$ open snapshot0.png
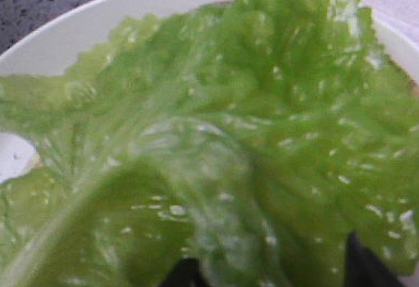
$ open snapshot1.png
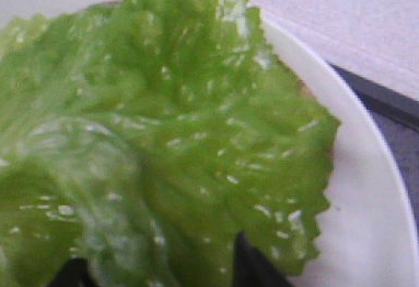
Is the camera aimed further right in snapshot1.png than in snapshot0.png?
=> yes
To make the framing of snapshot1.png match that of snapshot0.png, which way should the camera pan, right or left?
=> left
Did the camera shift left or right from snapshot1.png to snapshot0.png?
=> left
